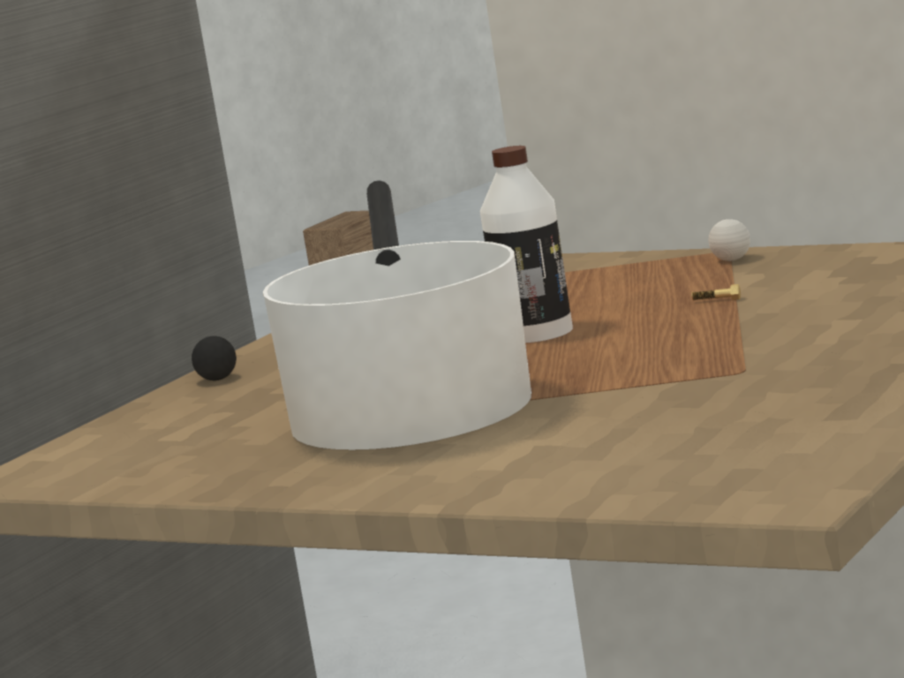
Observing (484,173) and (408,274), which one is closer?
(408,274)

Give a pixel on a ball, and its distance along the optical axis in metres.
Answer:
(214, 357), 1.997 metres

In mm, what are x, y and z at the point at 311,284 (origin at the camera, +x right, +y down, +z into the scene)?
(-115, -44, 1859)

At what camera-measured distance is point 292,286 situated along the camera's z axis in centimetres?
184.2

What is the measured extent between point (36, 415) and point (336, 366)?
2.059ft

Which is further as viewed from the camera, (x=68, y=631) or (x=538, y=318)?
(x=68, y=631)

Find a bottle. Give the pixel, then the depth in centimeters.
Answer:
[531, 240], 195.4 centimeters

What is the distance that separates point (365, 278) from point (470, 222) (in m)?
4.32

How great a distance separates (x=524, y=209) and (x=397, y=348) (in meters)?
0.29

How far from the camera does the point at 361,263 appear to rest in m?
1.88

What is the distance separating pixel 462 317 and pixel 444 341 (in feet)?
0.07

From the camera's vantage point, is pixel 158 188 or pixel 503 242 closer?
pixel 503 242

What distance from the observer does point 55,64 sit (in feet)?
7.48

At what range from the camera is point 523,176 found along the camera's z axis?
1.96 meters

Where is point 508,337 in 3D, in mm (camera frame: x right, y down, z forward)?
(44, -1, 1751)

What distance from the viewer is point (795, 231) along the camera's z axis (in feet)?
8.03

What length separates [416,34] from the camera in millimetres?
6500

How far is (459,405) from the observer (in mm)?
1722

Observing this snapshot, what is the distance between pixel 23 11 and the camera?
2.24m
